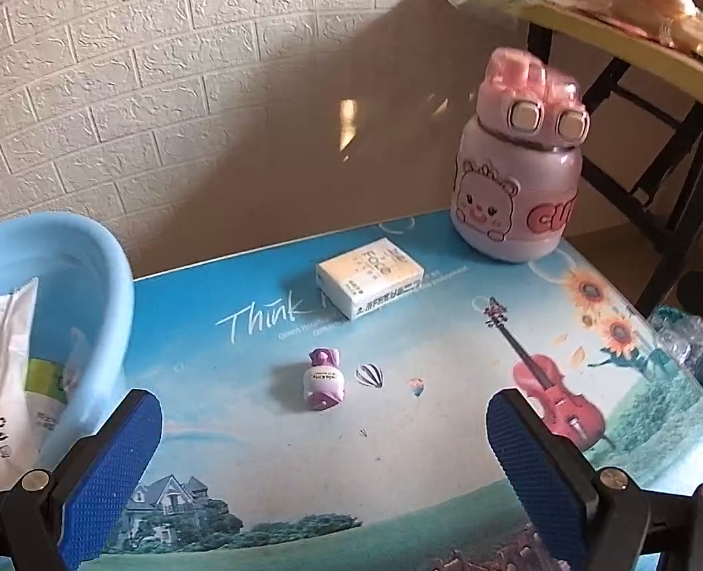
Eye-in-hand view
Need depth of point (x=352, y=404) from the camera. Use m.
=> about 0.230 metres
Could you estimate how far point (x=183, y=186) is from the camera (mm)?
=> about 680 millimetres
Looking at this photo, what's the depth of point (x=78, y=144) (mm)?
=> about 554 millimetres
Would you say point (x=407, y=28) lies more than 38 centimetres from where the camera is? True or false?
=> true
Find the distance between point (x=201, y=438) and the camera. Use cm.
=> about 21.1 centimetres
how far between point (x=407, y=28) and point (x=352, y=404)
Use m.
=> about 0.633 metres
